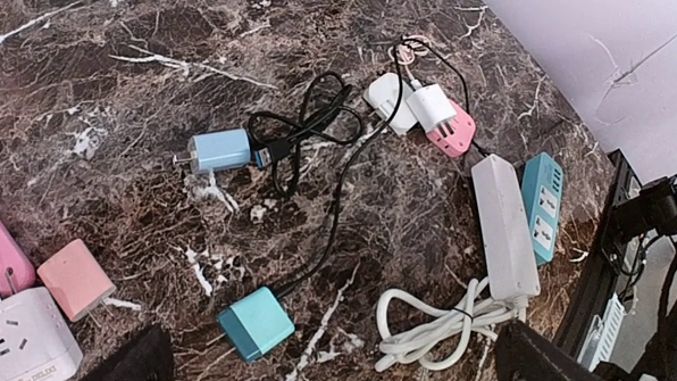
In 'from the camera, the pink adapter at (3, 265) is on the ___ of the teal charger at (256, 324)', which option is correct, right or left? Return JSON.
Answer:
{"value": "left"}
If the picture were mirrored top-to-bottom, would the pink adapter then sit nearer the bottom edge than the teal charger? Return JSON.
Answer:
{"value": "yes"}
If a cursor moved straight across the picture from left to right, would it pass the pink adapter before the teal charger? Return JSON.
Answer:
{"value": "yes"}
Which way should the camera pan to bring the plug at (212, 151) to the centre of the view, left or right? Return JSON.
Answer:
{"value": "left"}
